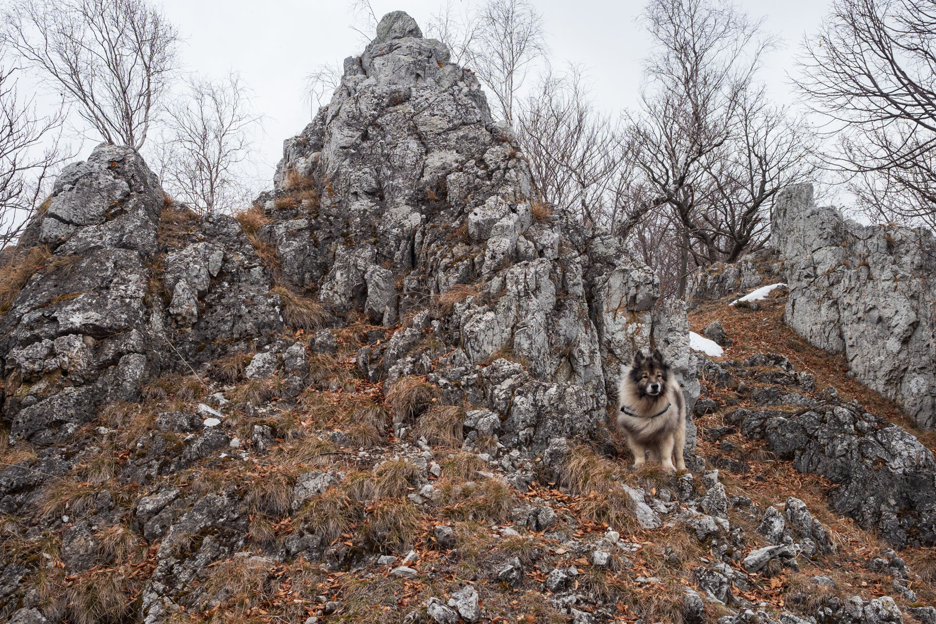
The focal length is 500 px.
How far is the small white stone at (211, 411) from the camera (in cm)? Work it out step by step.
Edge pixels: (197, 407), (221, 419)
Physical size ≈ 37.0 cm
Size in the image = sqrt((221 - 197)^2 + (419 - 407)^2) = 27 px
Depth = focal length * physical size / size in the image = 500 * 37.0 / 27 = 685.2 cm
